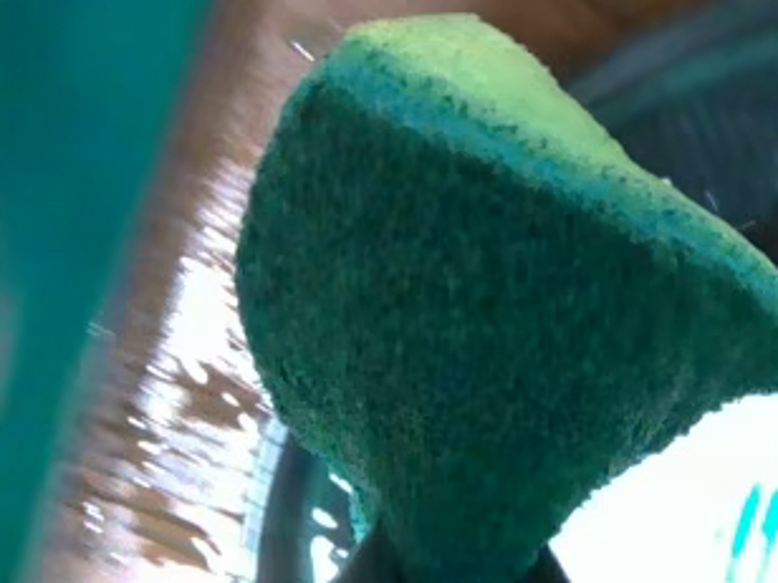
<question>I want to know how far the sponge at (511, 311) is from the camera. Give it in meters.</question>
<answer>Close to 0.074 meters.</answer>
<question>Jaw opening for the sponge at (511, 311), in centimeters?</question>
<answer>4.7 centimeters, roughly.</answer>
